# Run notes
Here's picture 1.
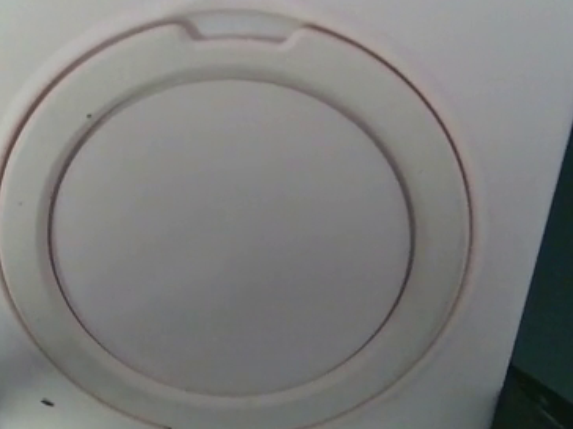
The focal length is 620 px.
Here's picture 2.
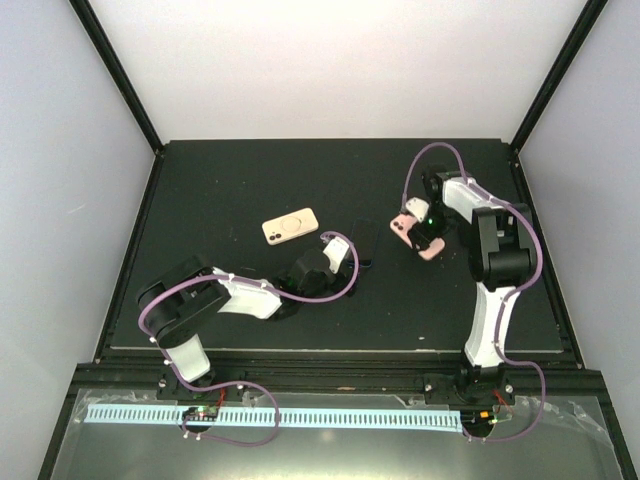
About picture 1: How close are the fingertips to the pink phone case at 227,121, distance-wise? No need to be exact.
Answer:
49 millimetres.
